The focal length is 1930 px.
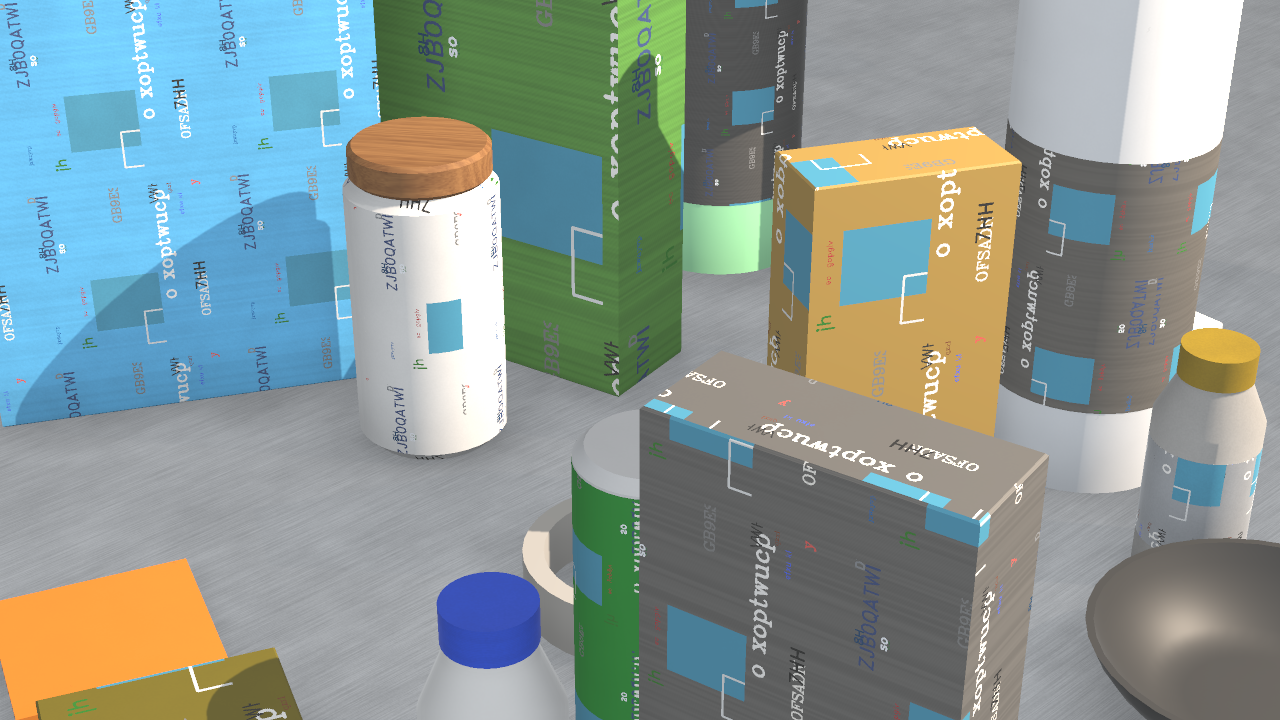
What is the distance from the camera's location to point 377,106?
0.877 m

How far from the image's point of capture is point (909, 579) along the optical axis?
0.487 meters

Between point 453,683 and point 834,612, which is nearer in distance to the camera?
point 834,612

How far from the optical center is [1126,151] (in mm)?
771

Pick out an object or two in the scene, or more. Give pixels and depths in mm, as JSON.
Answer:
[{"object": "bottle", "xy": [1203, 444], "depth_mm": 750}]

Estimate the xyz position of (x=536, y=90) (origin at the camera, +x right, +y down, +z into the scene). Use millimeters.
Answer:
(-47, -122, 874)

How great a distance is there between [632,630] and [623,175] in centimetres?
29.9

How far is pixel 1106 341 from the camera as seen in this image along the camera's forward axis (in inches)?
31.95

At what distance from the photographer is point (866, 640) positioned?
1.652ft

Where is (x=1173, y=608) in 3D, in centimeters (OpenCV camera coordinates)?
(20.6, 9.6, 74.7)

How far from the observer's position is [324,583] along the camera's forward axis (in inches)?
30.90

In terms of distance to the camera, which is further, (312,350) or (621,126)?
(312,350)

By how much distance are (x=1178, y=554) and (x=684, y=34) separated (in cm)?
32.1

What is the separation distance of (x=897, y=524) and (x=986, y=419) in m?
0.296

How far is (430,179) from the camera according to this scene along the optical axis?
803mm

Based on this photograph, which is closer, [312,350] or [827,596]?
[827,596]

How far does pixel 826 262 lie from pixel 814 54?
67.1 centimetres

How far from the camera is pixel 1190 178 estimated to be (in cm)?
78.4
